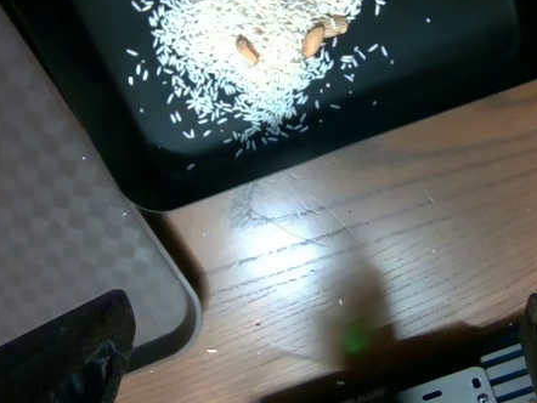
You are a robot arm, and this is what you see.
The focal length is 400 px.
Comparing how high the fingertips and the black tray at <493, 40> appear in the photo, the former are lower.
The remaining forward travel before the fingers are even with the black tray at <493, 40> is 8 in.
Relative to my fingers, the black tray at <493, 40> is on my right.
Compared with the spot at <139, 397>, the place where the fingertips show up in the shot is higher.
